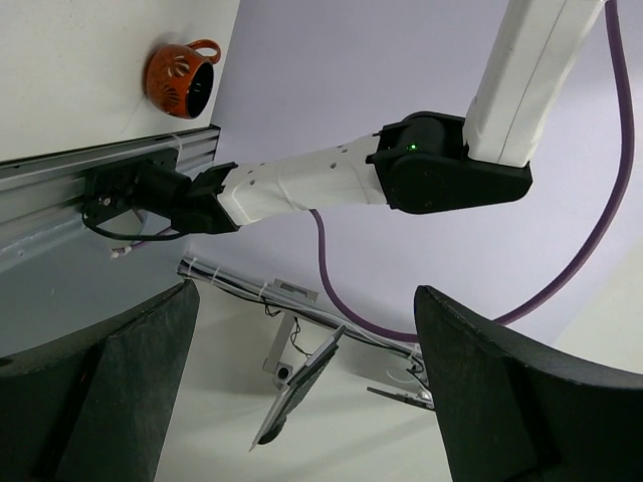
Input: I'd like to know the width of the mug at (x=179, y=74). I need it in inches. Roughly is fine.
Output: 3 inches.
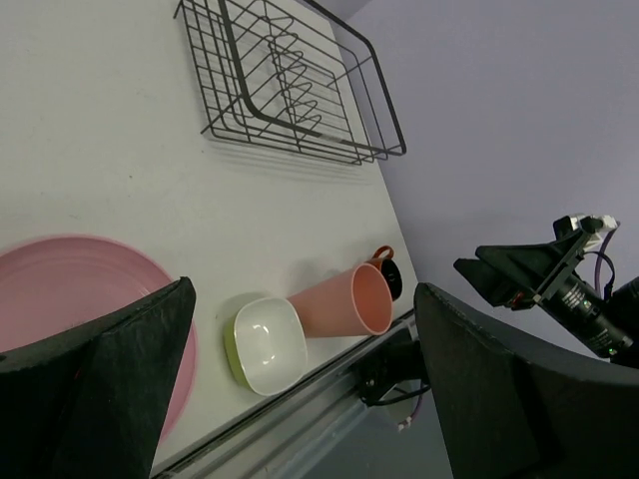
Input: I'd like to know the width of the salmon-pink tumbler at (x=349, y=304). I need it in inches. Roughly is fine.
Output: 3 inches.
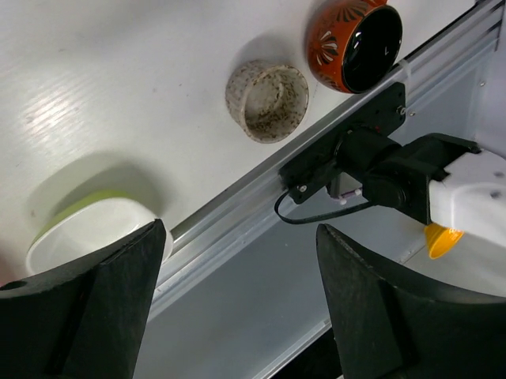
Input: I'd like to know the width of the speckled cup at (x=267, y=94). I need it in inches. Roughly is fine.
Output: 3 inches.
